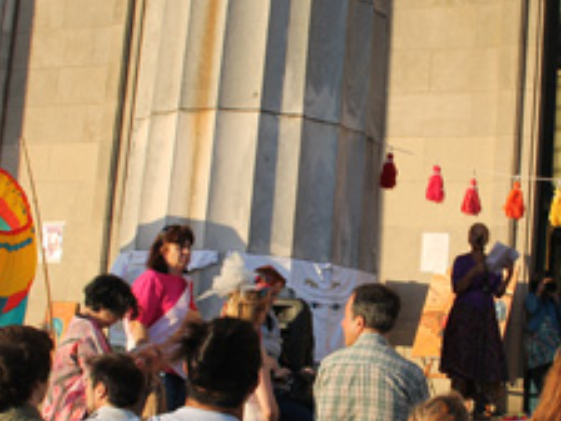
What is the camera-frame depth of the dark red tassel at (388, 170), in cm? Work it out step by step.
Opposite edges: (390, 151), (387, 189)
True size across the line of sight ≈ 39.1 cm
Size in pixels = sqrt((390 - 387)^2 + (189 - 151)^2) = 38 px
Focal length ≈ 1100 px
Distance from the camera = focal length * true size / size in pixels = 1100 * 39.1 / 38 = 1131.8 cm
